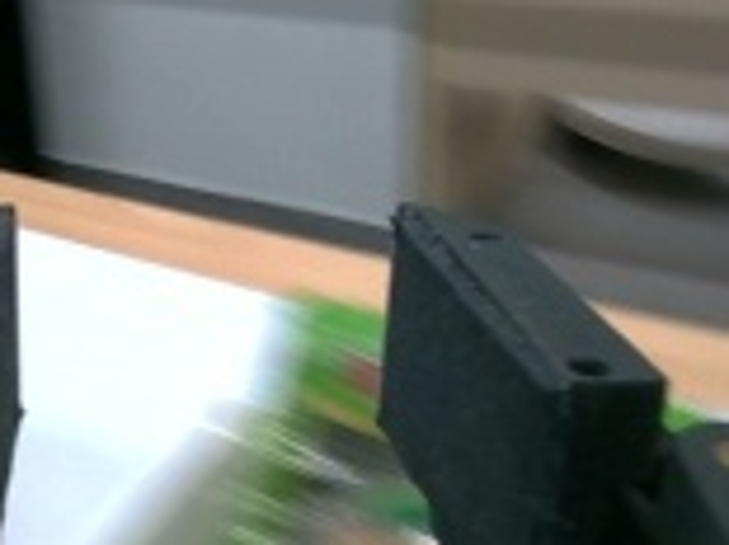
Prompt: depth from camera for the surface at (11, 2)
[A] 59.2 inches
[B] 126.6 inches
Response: A

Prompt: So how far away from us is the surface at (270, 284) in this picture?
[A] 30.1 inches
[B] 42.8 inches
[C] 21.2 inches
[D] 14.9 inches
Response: C

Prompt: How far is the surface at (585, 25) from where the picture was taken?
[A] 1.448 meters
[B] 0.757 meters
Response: A

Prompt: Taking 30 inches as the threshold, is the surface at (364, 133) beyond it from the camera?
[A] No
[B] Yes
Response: B

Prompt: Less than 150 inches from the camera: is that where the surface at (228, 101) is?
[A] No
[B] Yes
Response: B

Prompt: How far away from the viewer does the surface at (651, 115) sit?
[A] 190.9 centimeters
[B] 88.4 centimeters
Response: A

